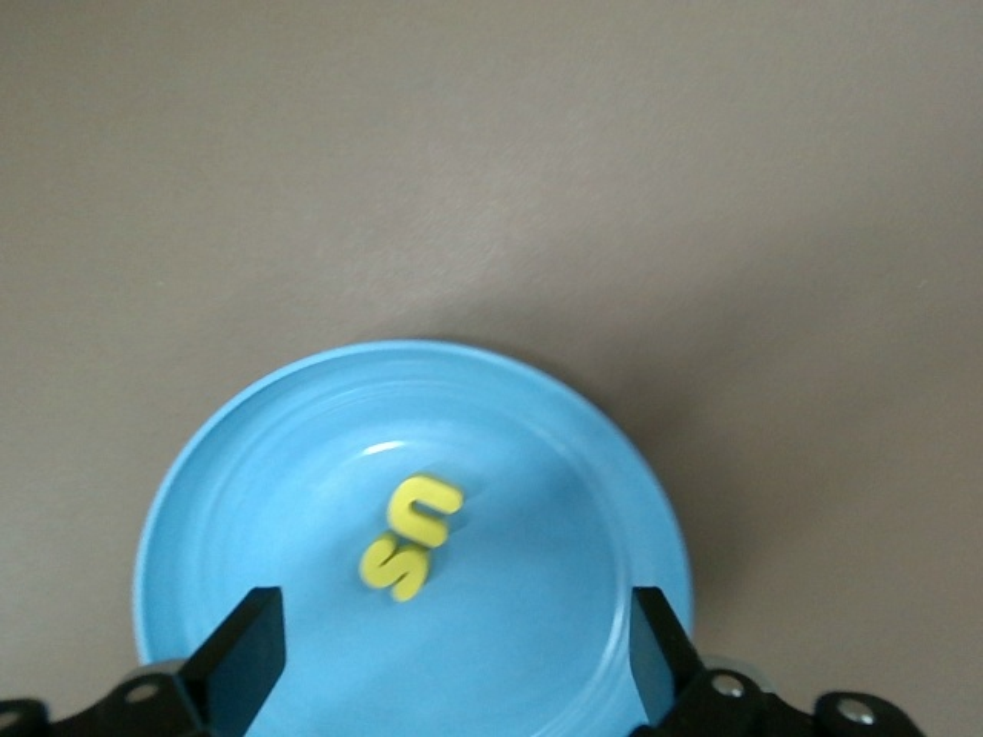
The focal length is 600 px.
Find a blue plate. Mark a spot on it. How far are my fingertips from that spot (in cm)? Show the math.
Where the fingertips would meet: pixel (458, 600), depth ≈ 16.4 cm
Blue plate: pixel (510, 644), depth ≈ 22.7 cm
Forward = object depth − fingertip depth = 22.7 − 16.4 = 6.3 cm
Right of the fingertips ≈ 1.6 cm
Down from the fingertips ≈ 4.1 cm
Distance = √(forward² + right² + down²) = √(6.3² + 1.6² + 4.1²) = 7.7 cm
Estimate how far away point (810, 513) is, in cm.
22.6
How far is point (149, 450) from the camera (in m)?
0.228
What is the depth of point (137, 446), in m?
0.228
